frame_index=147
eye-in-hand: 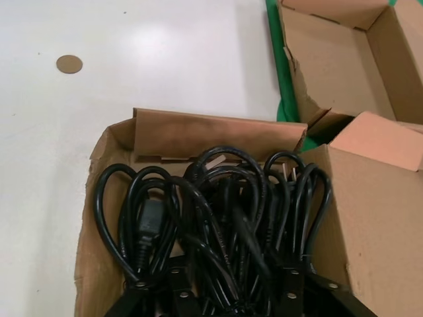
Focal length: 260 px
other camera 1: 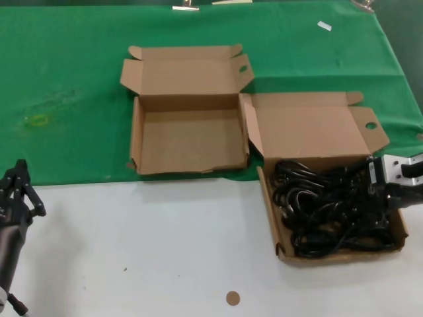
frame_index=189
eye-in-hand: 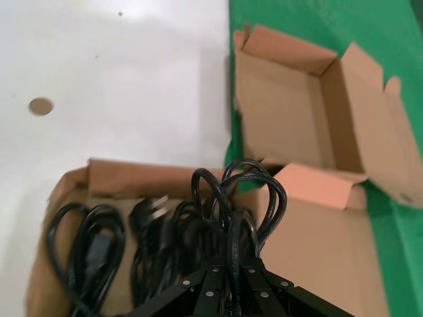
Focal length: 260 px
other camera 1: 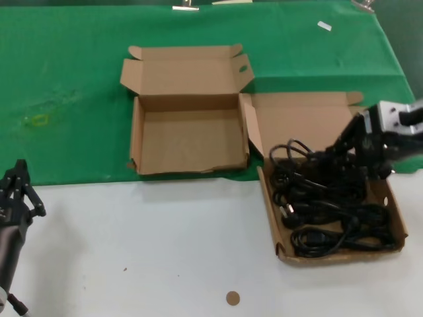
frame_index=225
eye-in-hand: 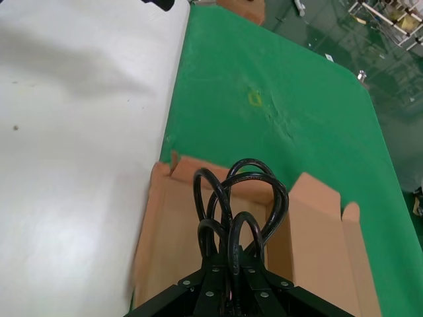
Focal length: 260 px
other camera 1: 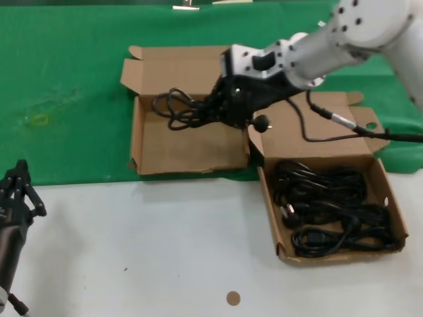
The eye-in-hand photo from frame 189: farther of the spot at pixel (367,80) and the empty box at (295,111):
The spot at pixel (367,80).
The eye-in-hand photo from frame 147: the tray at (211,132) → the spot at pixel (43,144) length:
16.1 cm.
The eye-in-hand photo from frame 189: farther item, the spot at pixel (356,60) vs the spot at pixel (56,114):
The spot at pixel (356,60).
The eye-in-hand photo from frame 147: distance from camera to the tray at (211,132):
24.9 cm.
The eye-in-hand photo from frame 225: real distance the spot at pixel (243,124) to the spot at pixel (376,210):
35.3 cm.
